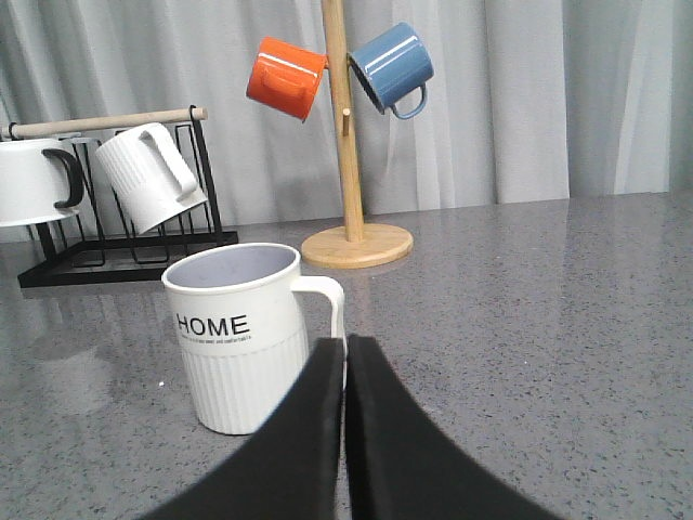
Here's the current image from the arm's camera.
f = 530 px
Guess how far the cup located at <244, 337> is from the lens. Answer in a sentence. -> Its depth is about 0.303 metres.
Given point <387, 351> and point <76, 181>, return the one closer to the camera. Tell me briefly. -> Going with point <387, 351>.
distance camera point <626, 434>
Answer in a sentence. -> That's 0.293 metres.
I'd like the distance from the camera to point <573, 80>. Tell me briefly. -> Approximately 0.711 metres.
